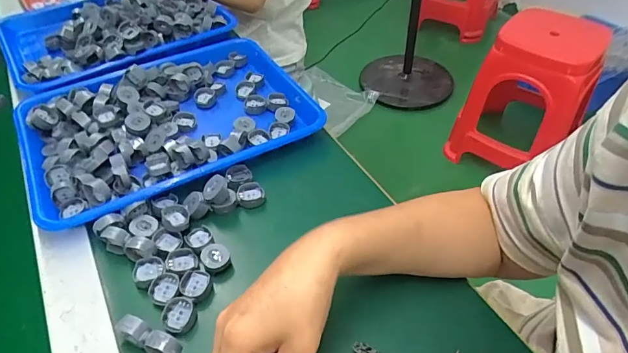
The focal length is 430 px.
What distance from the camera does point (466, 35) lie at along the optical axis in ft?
6.73

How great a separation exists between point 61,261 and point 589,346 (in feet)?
1.48

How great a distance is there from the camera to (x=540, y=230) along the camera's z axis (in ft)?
1.09

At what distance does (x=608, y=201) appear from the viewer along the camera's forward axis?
25.7cm

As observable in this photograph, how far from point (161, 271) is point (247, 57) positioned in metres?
0.36

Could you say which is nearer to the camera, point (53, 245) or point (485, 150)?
point (53, 245)

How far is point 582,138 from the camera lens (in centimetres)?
30.6

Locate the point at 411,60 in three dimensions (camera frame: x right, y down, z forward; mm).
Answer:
(415, -492, 1834)

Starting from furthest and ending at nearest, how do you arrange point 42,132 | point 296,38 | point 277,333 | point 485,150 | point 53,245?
point 485,150, point 296,38, point 42,132, point 53,245, point 277,333

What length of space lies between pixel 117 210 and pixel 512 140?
174.1 centimetres

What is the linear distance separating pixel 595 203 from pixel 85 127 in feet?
1.67

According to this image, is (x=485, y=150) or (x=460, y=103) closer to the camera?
(x=485, y=150)

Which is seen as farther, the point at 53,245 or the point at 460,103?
the point at 460,103

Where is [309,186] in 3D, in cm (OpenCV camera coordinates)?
(-0.5, 1.2, 49.0)

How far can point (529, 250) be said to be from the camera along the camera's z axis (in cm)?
36.6

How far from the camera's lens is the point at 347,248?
320 millimetres

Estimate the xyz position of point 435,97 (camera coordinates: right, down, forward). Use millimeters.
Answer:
(491, -320, 1753)

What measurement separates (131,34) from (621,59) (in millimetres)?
1562

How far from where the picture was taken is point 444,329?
0.39 m

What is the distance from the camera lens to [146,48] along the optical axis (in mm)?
632

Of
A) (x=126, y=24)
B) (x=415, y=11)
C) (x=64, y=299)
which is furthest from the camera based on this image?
(x=415, y=11)

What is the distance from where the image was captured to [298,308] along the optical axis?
29.4 cm

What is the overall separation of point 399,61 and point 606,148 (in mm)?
1687
